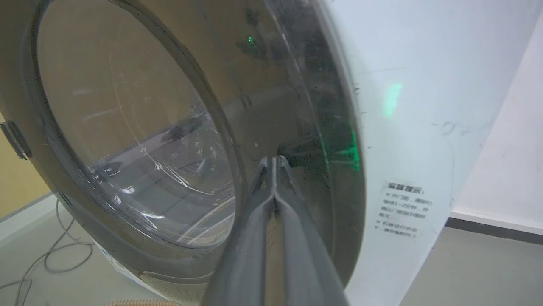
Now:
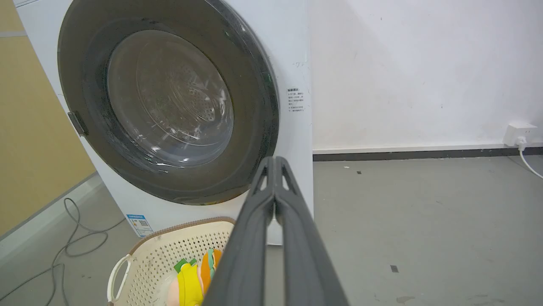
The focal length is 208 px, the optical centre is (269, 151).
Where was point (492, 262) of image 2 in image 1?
out of view
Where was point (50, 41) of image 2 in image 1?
out of view
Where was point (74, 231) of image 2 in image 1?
[62, 234]
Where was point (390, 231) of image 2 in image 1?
out of view
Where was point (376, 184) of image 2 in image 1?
[449, 267]
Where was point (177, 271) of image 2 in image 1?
out of view
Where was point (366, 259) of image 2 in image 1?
out of view
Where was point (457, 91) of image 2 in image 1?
out of view
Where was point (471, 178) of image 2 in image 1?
out of view
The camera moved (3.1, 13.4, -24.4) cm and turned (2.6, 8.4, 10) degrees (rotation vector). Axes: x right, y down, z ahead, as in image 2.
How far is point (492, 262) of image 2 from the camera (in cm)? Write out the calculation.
In image 1: out of view, so can't triangulate
Depth: about 52.4 cm
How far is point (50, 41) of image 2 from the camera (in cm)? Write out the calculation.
In image 1: out of view, so can't triangulate
Depth: about 42.2 cm
